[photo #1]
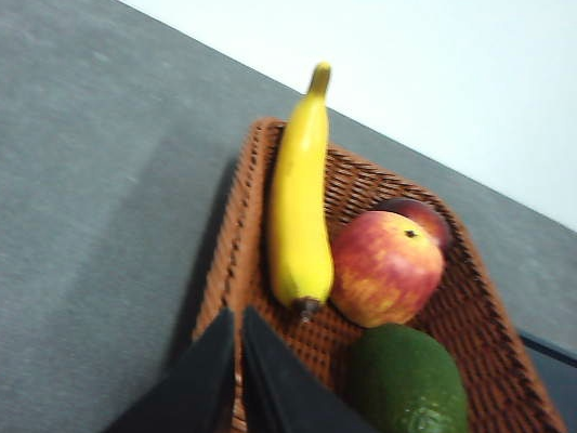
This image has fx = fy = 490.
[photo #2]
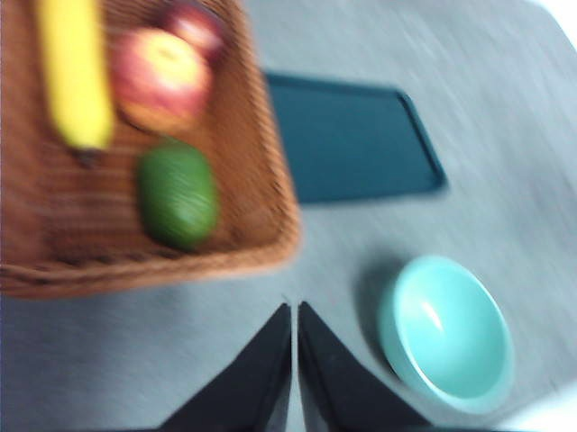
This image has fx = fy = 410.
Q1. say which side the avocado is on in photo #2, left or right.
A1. Left

